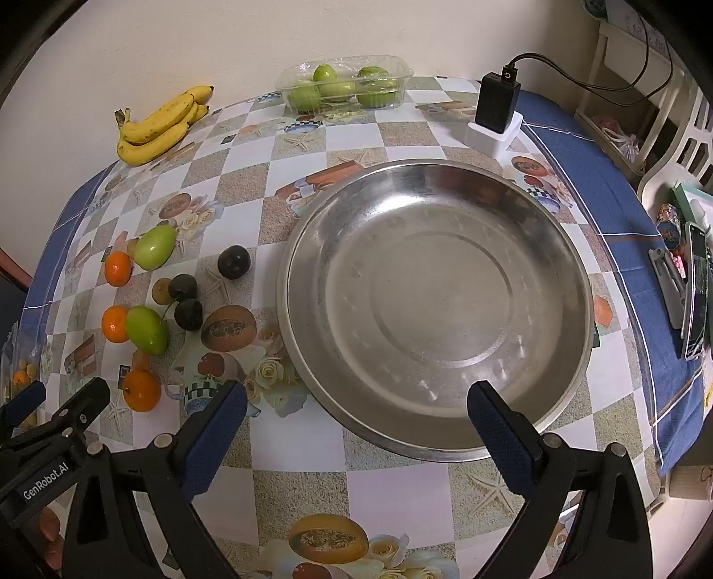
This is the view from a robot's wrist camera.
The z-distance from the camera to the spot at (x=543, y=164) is 0.26 metres.
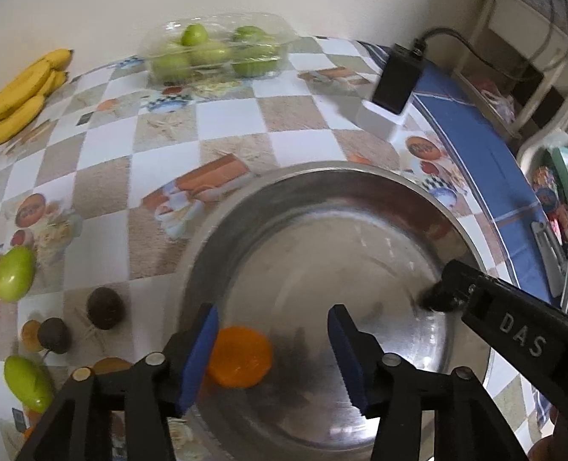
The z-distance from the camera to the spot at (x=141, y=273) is 0.17 metres.
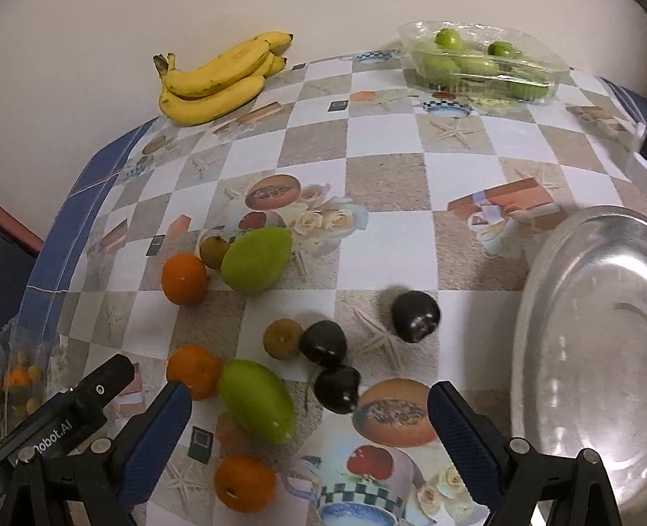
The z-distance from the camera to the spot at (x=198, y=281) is 0.21 metres.
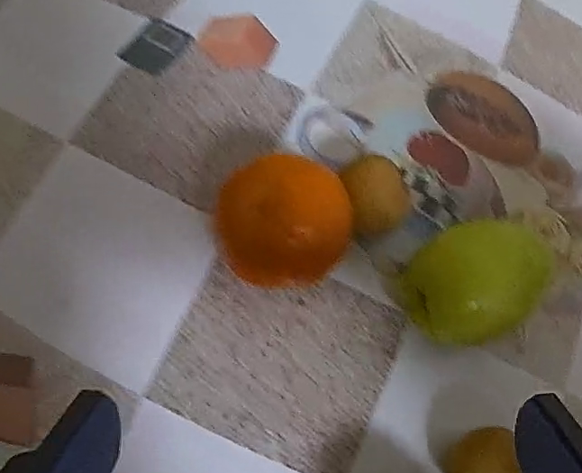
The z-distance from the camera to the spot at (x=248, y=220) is 0.15 metres.
